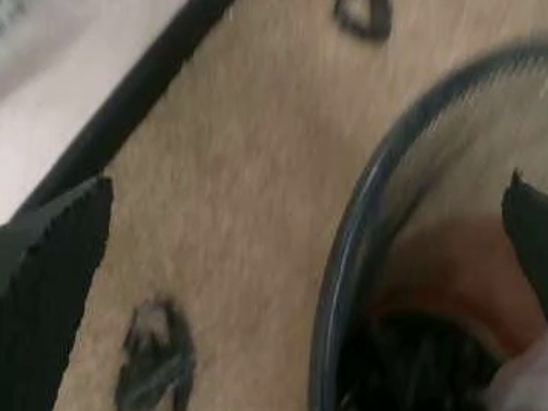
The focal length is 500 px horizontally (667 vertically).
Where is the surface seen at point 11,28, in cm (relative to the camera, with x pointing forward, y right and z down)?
(22.4, -11.9, -6.1)

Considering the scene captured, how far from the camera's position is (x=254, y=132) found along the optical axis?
48.0 cm

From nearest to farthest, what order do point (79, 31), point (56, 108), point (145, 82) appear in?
point (79, 31) < point (56, 108) < point (145, 82)

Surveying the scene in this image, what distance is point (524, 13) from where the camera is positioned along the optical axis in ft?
1.676

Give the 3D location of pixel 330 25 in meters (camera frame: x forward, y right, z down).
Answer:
(0.512, 0.059, -0.139)

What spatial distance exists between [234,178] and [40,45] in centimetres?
24.2

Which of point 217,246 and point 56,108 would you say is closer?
point 56,108

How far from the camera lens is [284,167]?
472 millimetres

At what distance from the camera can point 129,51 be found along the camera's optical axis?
408 millimetres

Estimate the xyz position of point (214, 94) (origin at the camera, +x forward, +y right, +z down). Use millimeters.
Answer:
(487, -58, -82)

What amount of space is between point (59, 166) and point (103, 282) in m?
0.085

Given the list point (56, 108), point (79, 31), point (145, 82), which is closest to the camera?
point (79, 31)

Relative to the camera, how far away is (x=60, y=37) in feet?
0.818

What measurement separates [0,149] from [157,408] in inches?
7.58

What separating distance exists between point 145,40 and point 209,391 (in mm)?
227

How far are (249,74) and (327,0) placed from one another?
10.6 centimetres

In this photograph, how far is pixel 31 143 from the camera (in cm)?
36.0

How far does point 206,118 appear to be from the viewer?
48.0cm

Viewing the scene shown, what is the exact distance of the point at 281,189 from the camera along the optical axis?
0.466 meters

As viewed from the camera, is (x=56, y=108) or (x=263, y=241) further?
(x=263, y=241)

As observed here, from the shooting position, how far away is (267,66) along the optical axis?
49.9 centimetres
